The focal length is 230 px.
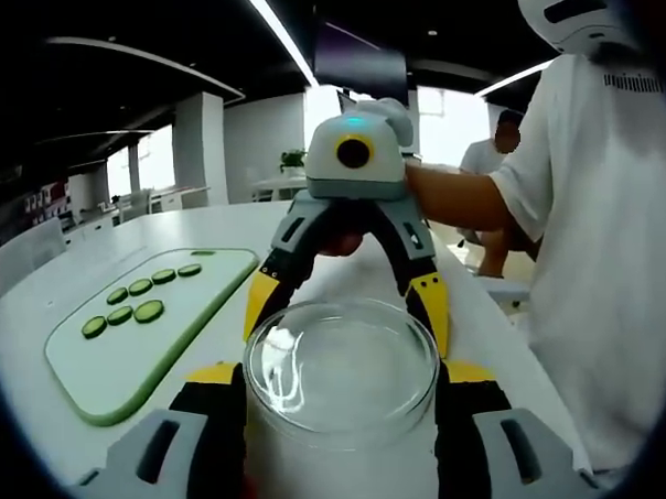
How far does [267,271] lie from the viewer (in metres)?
0.155

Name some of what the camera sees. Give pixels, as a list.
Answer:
- long white table [78,280]
- green-edged cutting board [122,362]
- clear round glass petri dish [341,368]

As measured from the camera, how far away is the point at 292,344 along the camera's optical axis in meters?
0.136

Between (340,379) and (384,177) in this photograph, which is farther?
(384,177)

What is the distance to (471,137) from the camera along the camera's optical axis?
12.629ft

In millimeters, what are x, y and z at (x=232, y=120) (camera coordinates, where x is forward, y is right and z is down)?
(4348, -2302, -2914)

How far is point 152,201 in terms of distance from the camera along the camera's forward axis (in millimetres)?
2206

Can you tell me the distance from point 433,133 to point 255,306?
16.373 ft

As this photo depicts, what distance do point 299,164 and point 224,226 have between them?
229.2 centimetres

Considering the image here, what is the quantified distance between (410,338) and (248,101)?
5.595m

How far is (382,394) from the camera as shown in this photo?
10.0 centimetres

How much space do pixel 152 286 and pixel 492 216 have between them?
43.9cm

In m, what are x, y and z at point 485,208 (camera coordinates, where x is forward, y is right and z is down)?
(0.260, 0.203, -0.055)

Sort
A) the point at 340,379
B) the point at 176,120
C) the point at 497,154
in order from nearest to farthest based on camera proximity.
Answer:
the point at 340,379
the point at 497,154
the point at 176,120

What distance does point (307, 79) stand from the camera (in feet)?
12.208

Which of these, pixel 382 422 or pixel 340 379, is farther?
pixel 340 379

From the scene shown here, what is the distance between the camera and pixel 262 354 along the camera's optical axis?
12.5 centimetres

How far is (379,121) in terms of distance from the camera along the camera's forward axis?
148 millimetres
